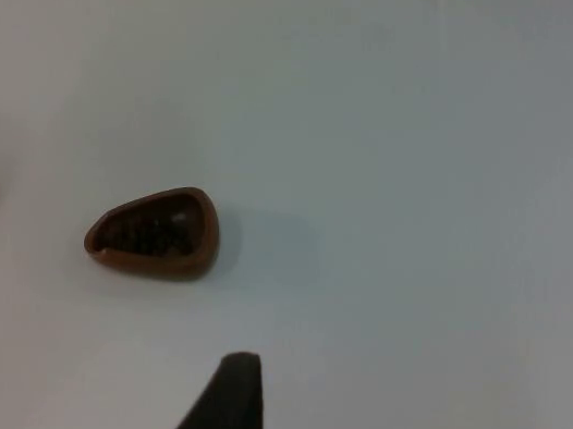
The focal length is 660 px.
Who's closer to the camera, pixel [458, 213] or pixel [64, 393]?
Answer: Pixel [64, 393] is closer to the camera.
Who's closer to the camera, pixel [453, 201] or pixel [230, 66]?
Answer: Pixel [453, 201] is closer to the camera.
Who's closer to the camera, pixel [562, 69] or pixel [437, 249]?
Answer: Pixel [437, 249] is closer to the camera.
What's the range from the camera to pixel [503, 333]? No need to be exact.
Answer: Estimated at 43 centimetres.
